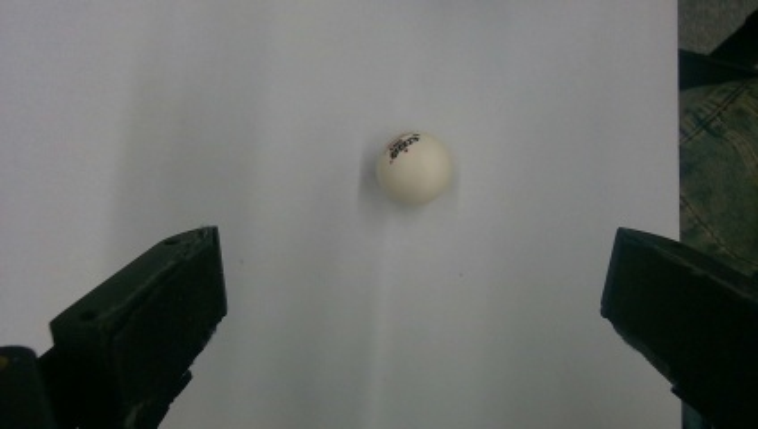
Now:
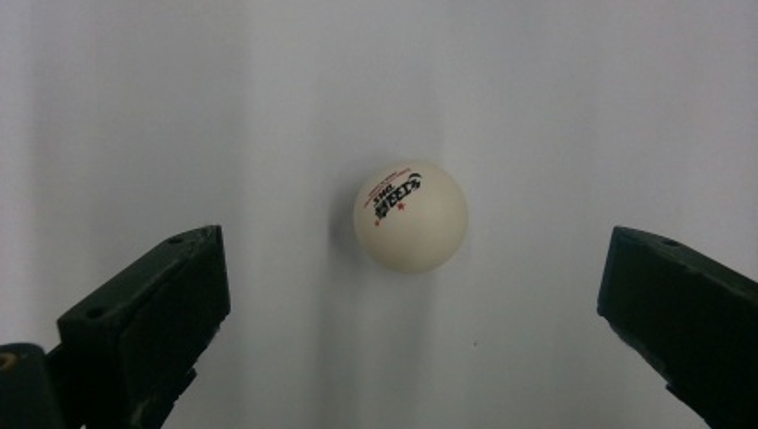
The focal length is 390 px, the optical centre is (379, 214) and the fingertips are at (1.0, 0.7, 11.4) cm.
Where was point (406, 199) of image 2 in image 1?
[410, 146]
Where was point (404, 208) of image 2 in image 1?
[408, 151]
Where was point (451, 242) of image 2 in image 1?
[440, 180]
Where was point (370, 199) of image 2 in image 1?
[388, 149]
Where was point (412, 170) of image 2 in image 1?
[414, 132]
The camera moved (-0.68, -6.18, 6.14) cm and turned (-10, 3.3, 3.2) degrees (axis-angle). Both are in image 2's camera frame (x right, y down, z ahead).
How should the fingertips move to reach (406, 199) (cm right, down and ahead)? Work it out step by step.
Same point in image 1: (410, 146)
Lens distortion: small
Corrected for the turn = (410, 146) rotated by (10, -3.3, -3.2) degrees = (382, 72)
Parallax in y = 72 - 199 = -127 px
Pixels from centre = 72 - 214 = -142 px
Depth = (focal length · move down - pixels from centre · move ahead) / parallax = (390 · (-6.18) - (-142) · 6.14) / (-127) = (-2410.2 - (-871.88)) / (-127) = -1538.32 / (-127) = 12.1 cm
Right of the camera = (x - centre x) · depth / focal length = (406 - 379) · 12.1 / 390 = 0.8 cm
Down from the camera = (y - centre y) · depth / focal length = (199 - 214) · 12.1 / 390 = -0.5 cm
From the fingertips = (right, down, depth) - fingertips = (0.8, -0.5, 12.1) - (1.0, 0.7, 11.4) = (-0.2, -1.2, 0.7) cm
Between the fingers? maybe
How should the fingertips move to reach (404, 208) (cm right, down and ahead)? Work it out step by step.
Same point in image 1: (408, 151)
Lens distortion: small
Corrected for the turn = (408, 151) rotated by (10, -3.3, -3.2) degrees = (381, 78)
Parallax in y = 78 - 208 = -130 px
Pixels from centre = 78 - 214 = -136 px
Depth = (focal length · move down - pixels from centre · move ahead) / parallax = (390 · (-6.18) - (-136) · 6.14) / (-130) = (-2410.2 - (-835.04)) / (-130) = -1575.16 / (-130) = 12.1 cm
Right of the camera = (x - centre x) · depth / focal length = (404 - 379) · 12.1 / 390 = 0.8 cm
Down from the camera = (y - centre y) · depth / focal length = (208 - 214) · 12.1 / 390 = -0.2 cm
From the fingertips = (right, down, depth) - fingertips = (0.8, -0.2, 12.1) - (1.0, 0.7, 11.4) = (-0.2, -0.9, 0.7) cm
Between the fingers? maybe
